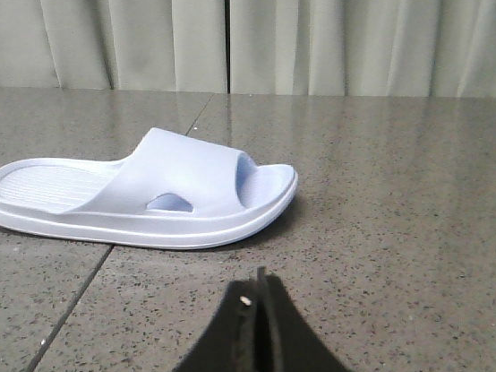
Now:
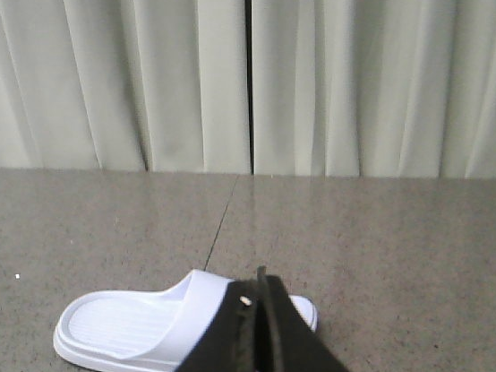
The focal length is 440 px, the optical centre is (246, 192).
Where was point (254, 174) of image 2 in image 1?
[231, 93]
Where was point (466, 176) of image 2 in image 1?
[458, 95]
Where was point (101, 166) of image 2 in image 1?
[61, 85]
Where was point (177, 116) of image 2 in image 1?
[145, 24]
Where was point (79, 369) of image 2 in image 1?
[8, 234]
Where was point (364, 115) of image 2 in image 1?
[352, 22]
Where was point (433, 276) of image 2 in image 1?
[428, 164]
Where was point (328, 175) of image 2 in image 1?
[311, 94]
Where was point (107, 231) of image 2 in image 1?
[61, 131]
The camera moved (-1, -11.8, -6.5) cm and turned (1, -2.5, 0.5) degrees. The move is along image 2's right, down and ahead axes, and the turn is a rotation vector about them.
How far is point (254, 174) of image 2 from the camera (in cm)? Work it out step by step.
In image 1: (231, 93)
Lens distortion: small
Without the rotation = (231, 93) rotated by (-1, 2.5, -0.5) degrees = (249, 101)
Parallax in y = 101 - 174 = -73 px
Pixels from centre = 101 - 192 = -91 px
Depth = (focal length · move down - pixels from centre · move ahead) / parallax = (440 · (-11.8) - (-91) · (-6.5)) / (-73) = (-5192 - 591.5) / (-73) = -5783.5 / (-73) = 79.2 cm
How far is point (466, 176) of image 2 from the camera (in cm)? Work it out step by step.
In image 1: (458, 95)
Lens distortion: small
Without the rotation = (458, 95) rotated by (-1, 2.5, -0.5) degrees = (480, 99)
Parallax in y = 99 - 176 = -77 px
Pixels from centre = 99 - 192 = -93 px
Depth = (focal length · move down - pixels from centre · move ahead) / parallax = (440 · (-11.8) - (-93) · (-6.5)) / (-77) = (-5192 - 604.5) / (-77) = -5796.5 / (-77) = 75.3 cm
